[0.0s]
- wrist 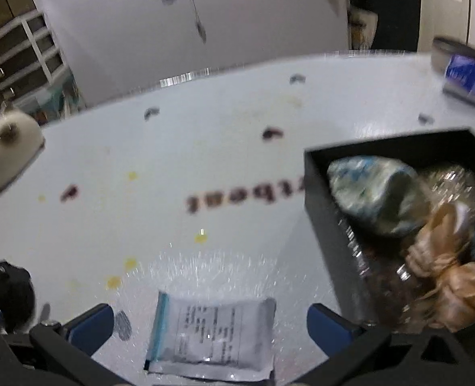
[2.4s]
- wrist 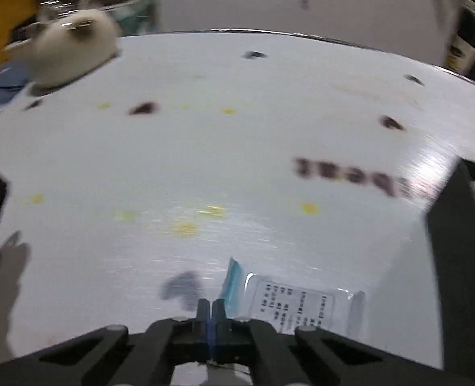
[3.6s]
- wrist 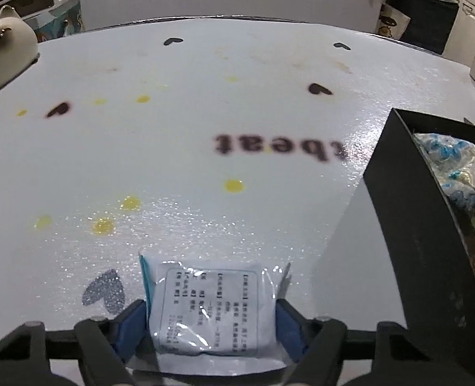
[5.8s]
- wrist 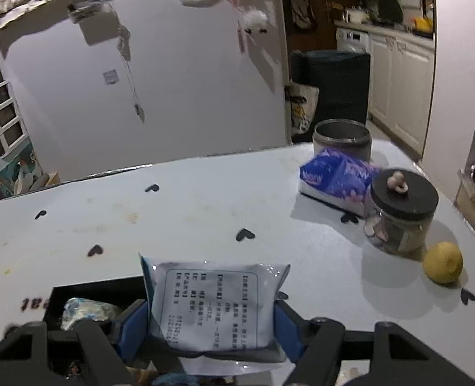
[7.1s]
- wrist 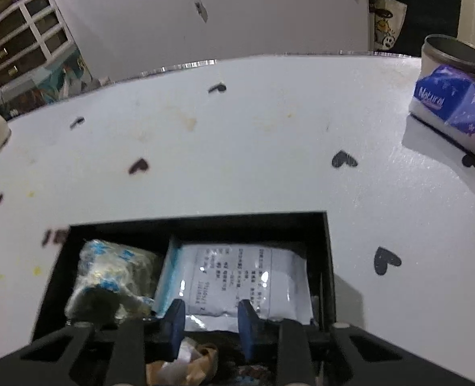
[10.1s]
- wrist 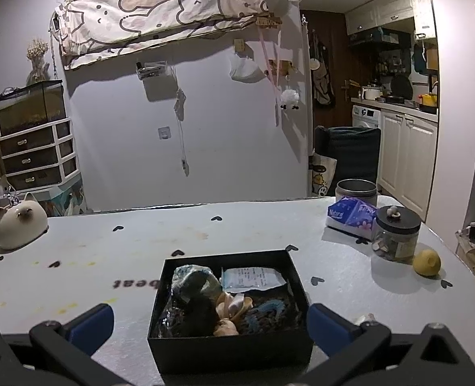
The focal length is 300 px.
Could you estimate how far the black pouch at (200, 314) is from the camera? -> 34.7 cm, roughly.
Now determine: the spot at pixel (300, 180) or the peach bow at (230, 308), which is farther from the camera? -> The spot at pixel (300, 180) is the more distant one.
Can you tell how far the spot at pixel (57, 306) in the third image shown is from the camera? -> Estimated at 15.5 cm.
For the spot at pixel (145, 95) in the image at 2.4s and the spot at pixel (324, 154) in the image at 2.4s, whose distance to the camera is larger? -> The spot at pixel (145, 95) in the image at 2.4s.
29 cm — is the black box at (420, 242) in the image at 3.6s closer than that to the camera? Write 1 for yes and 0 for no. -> 1
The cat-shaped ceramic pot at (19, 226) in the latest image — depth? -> It's roughly 65.9 cm from the lens.
